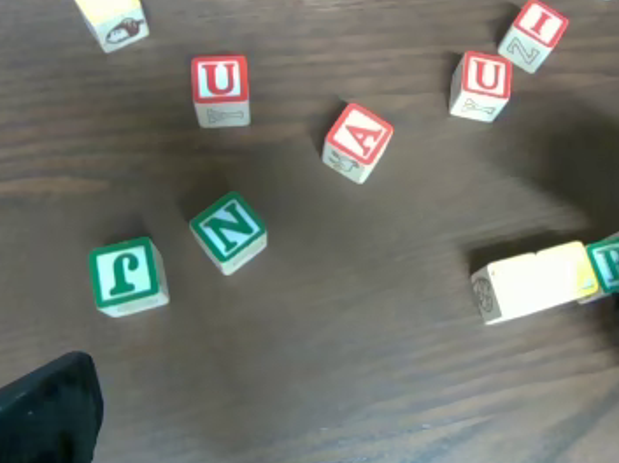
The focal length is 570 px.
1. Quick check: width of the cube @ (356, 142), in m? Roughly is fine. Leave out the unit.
0.03
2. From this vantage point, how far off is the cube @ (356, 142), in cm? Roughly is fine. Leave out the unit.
31
